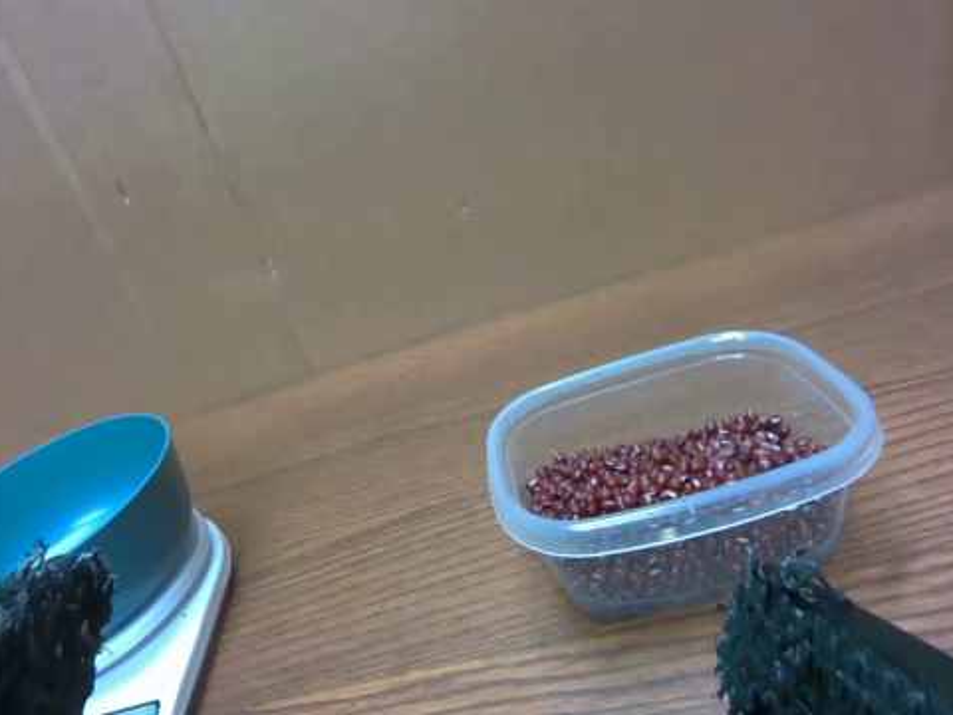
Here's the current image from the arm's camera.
Q: Which way should the camera pan to bring the scale at (149, 662) to the middle of the frame: left or right?
A: left
Q: To turn away from the scale at (149, 662), should the wrist camera pan left or right?
A: right
